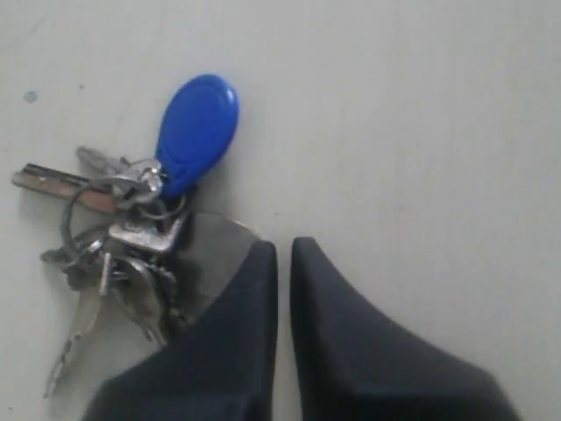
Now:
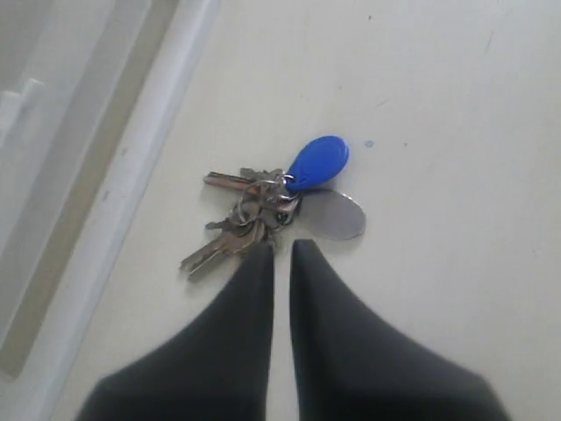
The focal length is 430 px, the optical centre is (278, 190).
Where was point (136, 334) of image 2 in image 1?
out of view
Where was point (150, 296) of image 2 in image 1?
out of view
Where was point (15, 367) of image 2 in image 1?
out of view
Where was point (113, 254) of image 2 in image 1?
out of view
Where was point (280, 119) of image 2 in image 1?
out of view
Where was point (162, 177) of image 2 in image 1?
out of view
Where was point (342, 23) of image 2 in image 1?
out of view
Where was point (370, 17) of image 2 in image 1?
out of view
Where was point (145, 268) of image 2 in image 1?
out of view
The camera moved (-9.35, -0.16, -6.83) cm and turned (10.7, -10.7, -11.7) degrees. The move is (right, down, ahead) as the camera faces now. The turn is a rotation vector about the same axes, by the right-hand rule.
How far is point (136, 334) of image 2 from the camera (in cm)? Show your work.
In image 1: out of view, so can't triangulate
Estimated depth ≈ 23.3 cm
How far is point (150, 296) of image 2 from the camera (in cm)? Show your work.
In image 1: out of view, so can't triangulate
Estimated depth ≈ 23.8 cm
